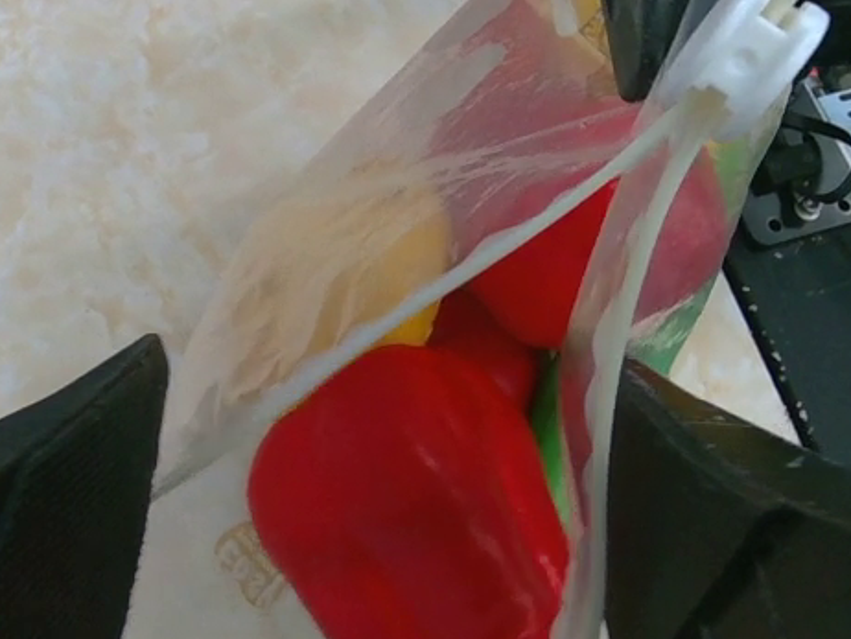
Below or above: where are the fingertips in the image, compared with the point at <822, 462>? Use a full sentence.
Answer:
The fingertips appear above the point at <822, 462> in the image.
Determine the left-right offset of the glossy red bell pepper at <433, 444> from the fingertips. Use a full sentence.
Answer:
The side-to-side move that centers the gripper on the glossy red bell pepper at <433, 444> is 1.5 centimetres right.
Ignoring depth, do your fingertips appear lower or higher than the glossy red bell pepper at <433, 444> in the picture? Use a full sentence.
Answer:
In the picture, the fingertips appear higher than the glossy red bell pepper at <433, 444>.
